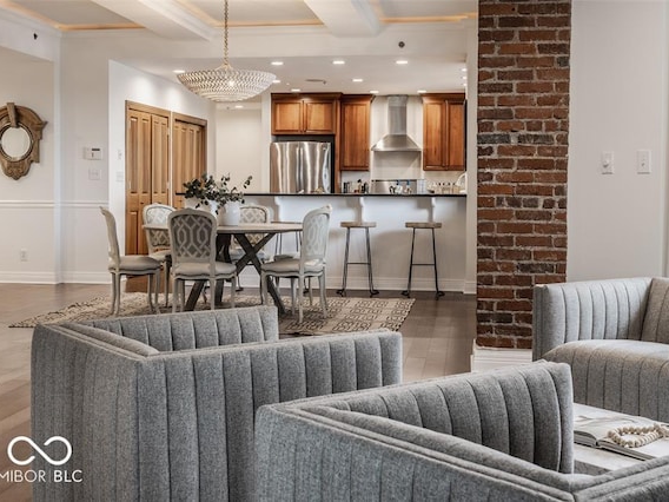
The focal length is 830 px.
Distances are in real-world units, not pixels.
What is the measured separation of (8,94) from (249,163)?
16.1 feet

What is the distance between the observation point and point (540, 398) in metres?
1.82

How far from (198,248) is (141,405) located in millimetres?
4550

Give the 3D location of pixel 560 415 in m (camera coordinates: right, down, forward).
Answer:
(0.51, 0.37, 1.86)

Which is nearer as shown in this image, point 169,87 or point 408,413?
point 408,413

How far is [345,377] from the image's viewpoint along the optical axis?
86.6 inches

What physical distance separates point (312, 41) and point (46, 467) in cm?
715

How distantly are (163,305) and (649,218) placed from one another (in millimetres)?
4513

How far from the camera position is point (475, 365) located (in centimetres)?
466

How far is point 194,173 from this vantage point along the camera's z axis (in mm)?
12128

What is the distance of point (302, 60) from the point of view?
9.16 m

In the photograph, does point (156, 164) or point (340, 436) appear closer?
point (340, 436)

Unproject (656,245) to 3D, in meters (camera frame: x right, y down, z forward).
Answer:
(1.75, -0.03, 4.50)

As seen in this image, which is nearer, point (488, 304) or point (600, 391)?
point (600, 391)

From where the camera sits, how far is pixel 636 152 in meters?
4.48

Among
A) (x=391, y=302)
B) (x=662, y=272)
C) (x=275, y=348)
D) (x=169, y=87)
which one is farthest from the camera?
(x=169, y=87)

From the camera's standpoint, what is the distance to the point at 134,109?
995 cm

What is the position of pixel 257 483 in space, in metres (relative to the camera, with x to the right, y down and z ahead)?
(-0.13, 0.39, 1.42)

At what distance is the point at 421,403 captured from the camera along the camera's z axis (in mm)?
1623

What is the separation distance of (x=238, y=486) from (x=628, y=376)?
184cm

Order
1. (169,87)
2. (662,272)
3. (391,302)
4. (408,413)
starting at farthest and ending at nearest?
1. (169,87)
2. (391,302)
3. (662,272)
4. (408,413)

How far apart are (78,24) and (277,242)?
125 inches

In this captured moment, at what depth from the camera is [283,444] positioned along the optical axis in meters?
1.35
